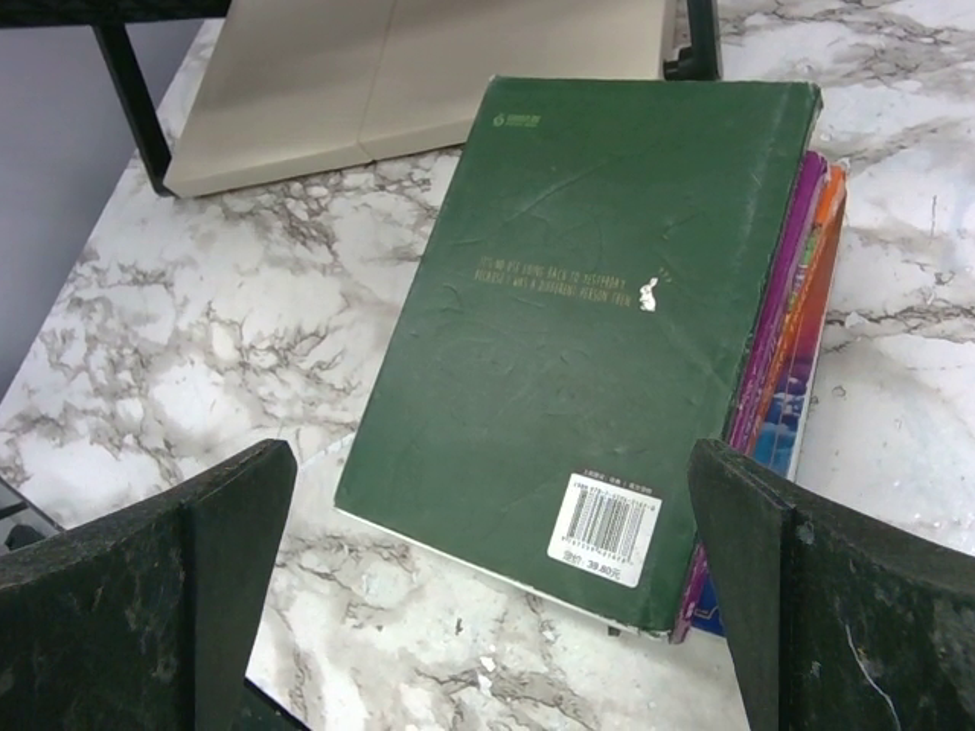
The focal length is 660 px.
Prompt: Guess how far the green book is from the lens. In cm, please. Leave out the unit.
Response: 26.0

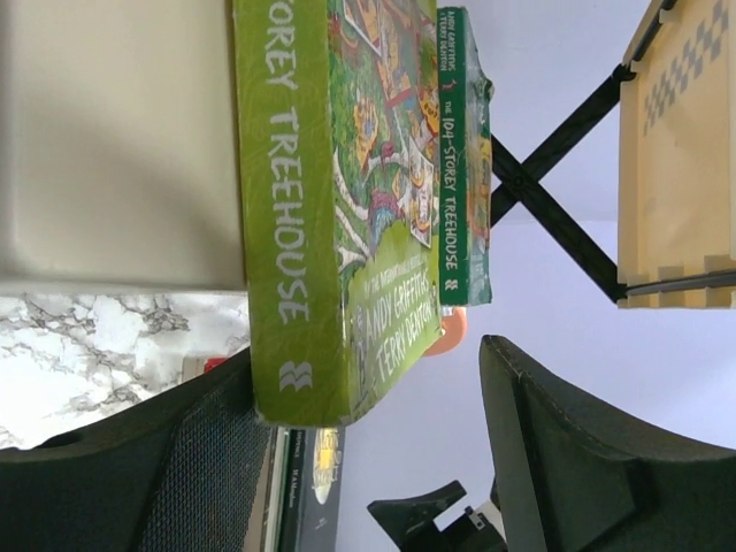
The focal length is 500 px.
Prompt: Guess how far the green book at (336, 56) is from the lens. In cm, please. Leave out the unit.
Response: 11.3

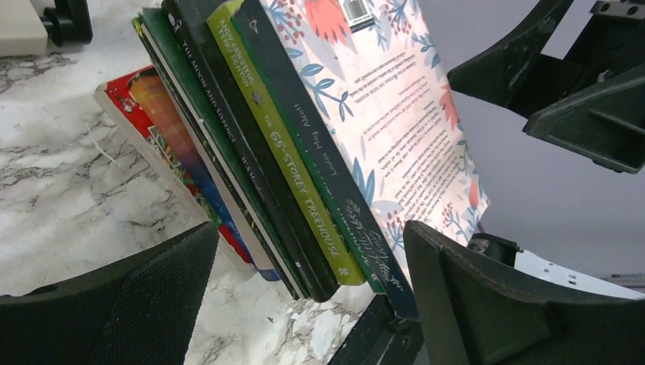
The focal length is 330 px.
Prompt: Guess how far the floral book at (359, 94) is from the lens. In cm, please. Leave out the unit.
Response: 18.0

